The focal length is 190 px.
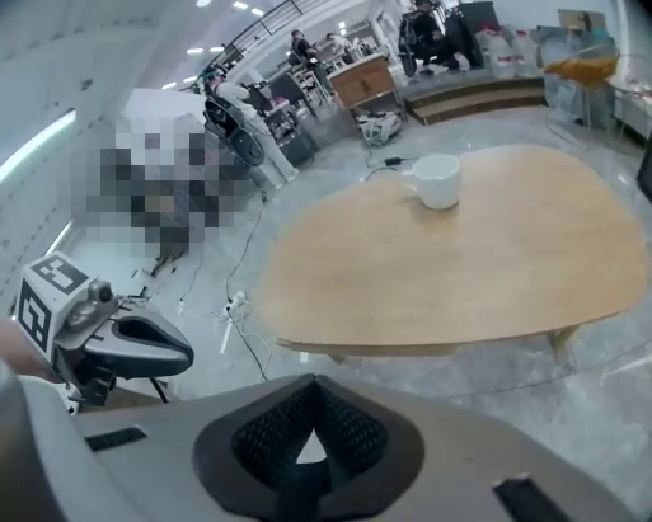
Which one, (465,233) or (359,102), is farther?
(359,102)

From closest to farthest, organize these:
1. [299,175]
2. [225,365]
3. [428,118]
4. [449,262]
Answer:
[449,262] < [225,365] < [428,118] < [299,175]

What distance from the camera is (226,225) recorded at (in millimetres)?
2850

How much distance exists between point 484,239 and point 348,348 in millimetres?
367

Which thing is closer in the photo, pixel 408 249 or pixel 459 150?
pixel 408 249

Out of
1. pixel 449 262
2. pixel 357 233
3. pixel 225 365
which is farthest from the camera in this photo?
pixel 225 365

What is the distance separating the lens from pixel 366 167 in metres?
1.709

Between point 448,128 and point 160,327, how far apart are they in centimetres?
230.8

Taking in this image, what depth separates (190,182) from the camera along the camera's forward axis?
3.058m

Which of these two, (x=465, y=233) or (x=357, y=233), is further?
(x=357, y=233)

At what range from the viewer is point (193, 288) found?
215.2 cm

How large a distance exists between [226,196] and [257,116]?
1964 mm

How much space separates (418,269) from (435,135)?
72.48 inches

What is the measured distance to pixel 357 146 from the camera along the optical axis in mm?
2087

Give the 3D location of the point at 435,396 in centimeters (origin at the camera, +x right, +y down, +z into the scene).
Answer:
(40.8, 48.6, 55.5)

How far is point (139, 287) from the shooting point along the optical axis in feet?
13.217

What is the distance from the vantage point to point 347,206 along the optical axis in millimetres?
630

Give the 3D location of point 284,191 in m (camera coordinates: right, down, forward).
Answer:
(-0.529, -0.903, 2.371)

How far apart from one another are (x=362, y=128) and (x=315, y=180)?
28.85 inches

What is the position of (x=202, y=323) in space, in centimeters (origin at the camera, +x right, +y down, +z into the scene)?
(-118.5, 58.9, 157.9)

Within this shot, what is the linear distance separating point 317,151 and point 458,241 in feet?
9.271

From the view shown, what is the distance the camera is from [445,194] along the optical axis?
1.281 ft

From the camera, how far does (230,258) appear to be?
2.042 m
